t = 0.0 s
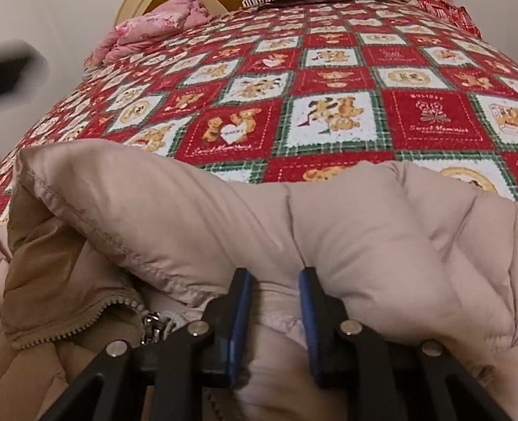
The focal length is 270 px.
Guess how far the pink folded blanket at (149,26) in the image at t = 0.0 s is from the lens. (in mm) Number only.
908
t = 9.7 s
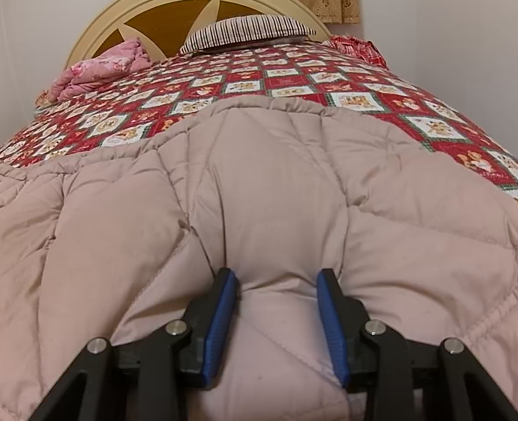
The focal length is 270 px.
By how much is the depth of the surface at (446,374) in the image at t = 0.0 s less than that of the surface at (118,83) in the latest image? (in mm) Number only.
906
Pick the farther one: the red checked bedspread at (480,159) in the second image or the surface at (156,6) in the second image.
surface at (156,6) in the second image
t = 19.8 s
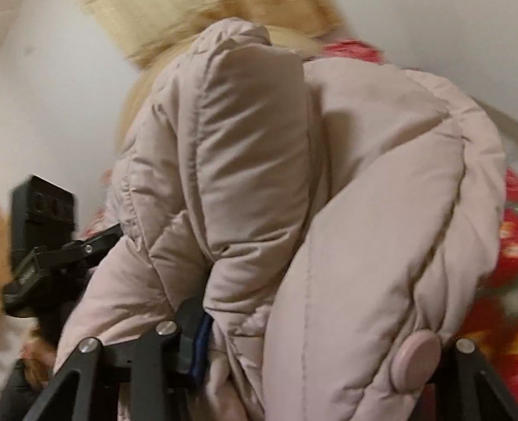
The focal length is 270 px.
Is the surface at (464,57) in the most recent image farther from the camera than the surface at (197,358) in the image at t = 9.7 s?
yes
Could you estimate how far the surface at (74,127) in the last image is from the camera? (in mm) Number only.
1945
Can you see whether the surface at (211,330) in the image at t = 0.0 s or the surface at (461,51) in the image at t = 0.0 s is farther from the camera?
surface at (461,51) in the image at t = 0.0 s
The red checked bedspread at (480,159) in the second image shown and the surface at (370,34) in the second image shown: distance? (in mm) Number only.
1617
